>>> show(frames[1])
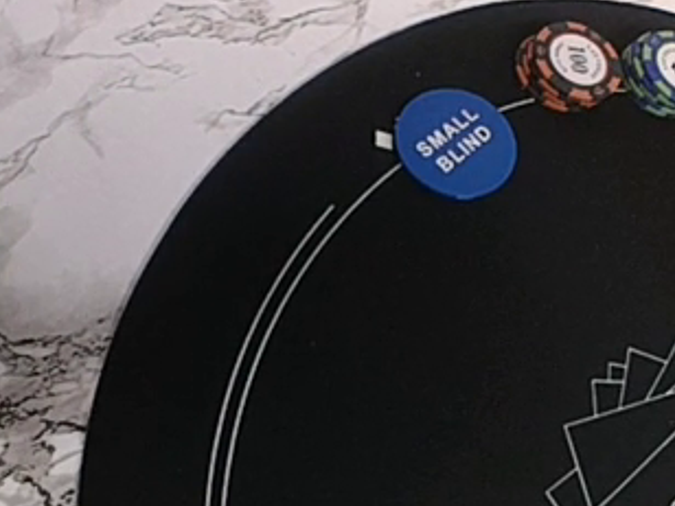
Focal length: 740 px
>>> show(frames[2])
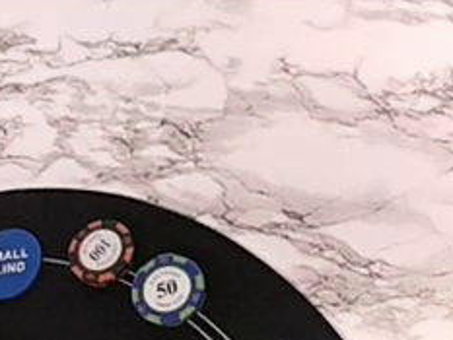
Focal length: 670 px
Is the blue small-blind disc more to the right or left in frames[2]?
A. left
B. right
A
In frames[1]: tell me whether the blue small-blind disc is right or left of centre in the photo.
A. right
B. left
A
